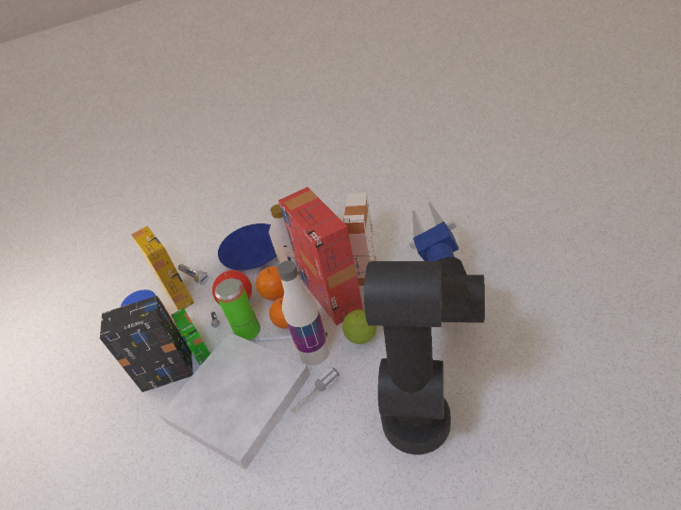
The surface at (450, 413) — depth, in centimeters? Roughly is fine. Reply in plain English.
Estimated at 84 cm.
how far away is the box at (191, 336) from the camera in this shot
Answer in centimeters. Roughly is fine. Reply in plain English.
I'd say 95 cm.
The can at (238, 308) or the bolt at (197, 275): which one is farther away from the camera? Reply in plain English.
The bolt sits farther back.
What is the true 3D distance from the can at (238, 308) to the box at (191, 336), in centimeters? Roughly is fine. Reply in plain English.
Somewhere around 10 cm.
Range to the surface at (362, 239), in centimeters? Roughly is fine. Reply in plain English.
The depth is 98 cm.
What depth does the camera see the surface at (619, 127) at, in centimeters? Roughly is fine. Reply in plain English.
It's about 133 cm away.
Estimate the distance that separates the bolt at (197, 275) and the surface at (361, 274). Answer in centimeters. Roughly is fine. Reply in plain English.
Roughly 37 cm.
Is the distance from the camera to the surface at (187, 111) greater than the distance to the surface at (423, 447)?
Yes
